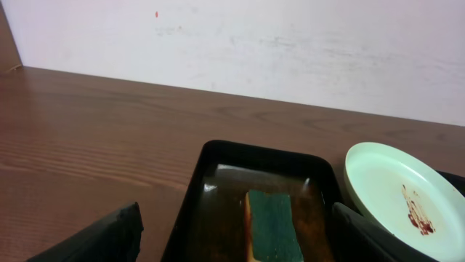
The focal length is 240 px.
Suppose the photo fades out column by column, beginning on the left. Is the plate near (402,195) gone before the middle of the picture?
no
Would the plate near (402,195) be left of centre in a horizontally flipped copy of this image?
yes
